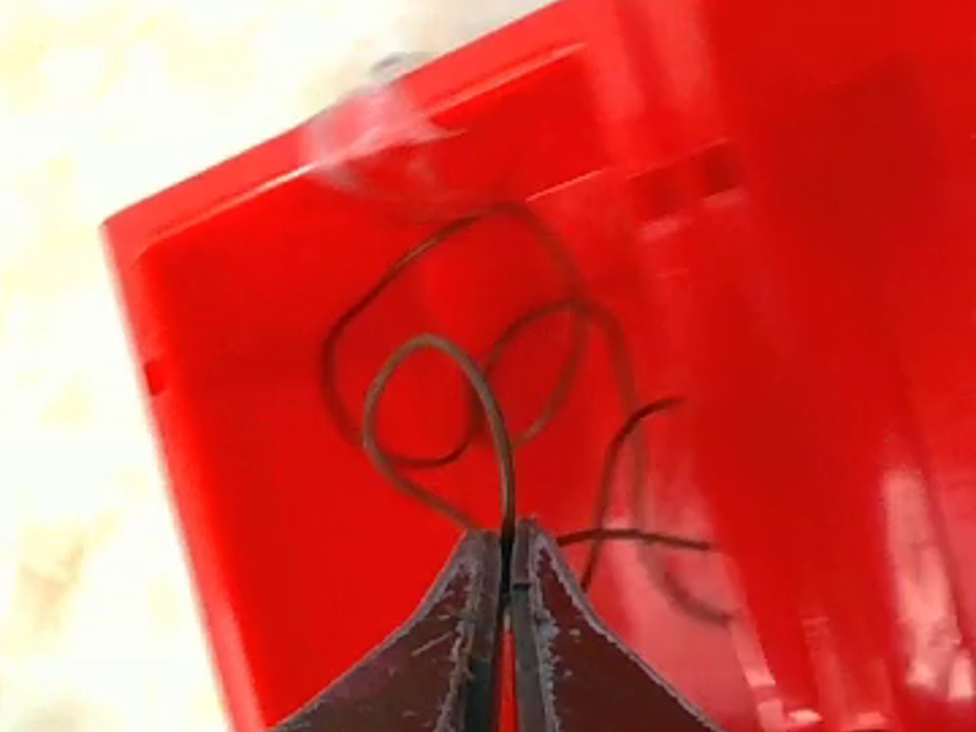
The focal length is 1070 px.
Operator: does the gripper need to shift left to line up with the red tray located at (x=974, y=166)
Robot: No.
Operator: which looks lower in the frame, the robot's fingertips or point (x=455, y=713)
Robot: Point (x=455, y=713).
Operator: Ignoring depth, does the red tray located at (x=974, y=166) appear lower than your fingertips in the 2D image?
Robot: No.
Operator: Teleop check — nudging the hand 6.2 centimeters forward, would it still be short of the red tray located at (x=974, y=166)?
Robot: Yes.
